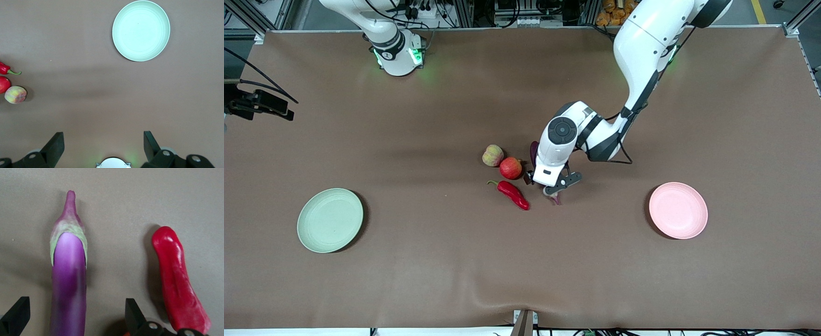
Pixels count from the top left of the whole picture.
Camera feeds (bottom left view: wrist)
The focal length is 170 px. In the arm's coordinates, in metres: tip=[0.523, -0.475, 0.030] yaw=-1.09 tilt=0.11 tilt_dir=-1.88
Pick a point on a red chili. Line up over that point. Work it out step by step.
Red chili: pixel (177, 277)
Spot straight below the gripper: (77, 308)
Gap right in the image ≈ 0.103 m
Gap up in the image ≈ 0.025 m
Image right, in the arm's axes = (cos(yaw), sin(yaw)) = (cos(-1.09), sin(-1.09)) = (0.462, -0.887)
Image up, in the arm's axes = (-sin(yaw), cos(yaw)) = (0.887, 0.462)
Move = gap right * image right + gap up * image up = 0.103 * (0.462, -0.887) + 0.025 * (0.887, 0.462) = (0.070, -0.080) m
Goal = tip + move = (0.523, -0.475) + (0.070, -0.080) = (0.593, -0.555) m
Distance to move = sqrt(0.070^2 + (-0.080)^2) = 0.106 m
Lined up to begin with (within 0.02 m)? 0.106 >= 0.02, so no
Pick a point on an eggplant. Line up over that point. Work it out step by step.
Eggplant: pixel (68, 281)
Spot straight below the gripper: (77, 308)
Gap right in the image ≈ -0.008 m
Gap up in the image ≈ 0.030 m
Image right, in the arm's axes = (cos(yaw), sin(yaw)) = (cos(-1.09), sin(-1.09)) = (0.462, -0.887)
Image up, in the arm's axes = (-sin(yaw), cos(yaw)) = (0.887, 0.462)
Move = gap right * image right + gap up * image up = -0.008 * (0.462, -0.887) + 0.030 * (0.887, 0.462) = (0.023, 0.021) m
Goal = tip + move = (0.523, -0.475) + (0.023, 0.021) = (0.546, -0.454) m
Distance to move = sqrt(0.023^2 + 0.021^2) = 0.031 m
Lined up to begin with (within 0.02 m)? 0.031 >= 0.02, so no
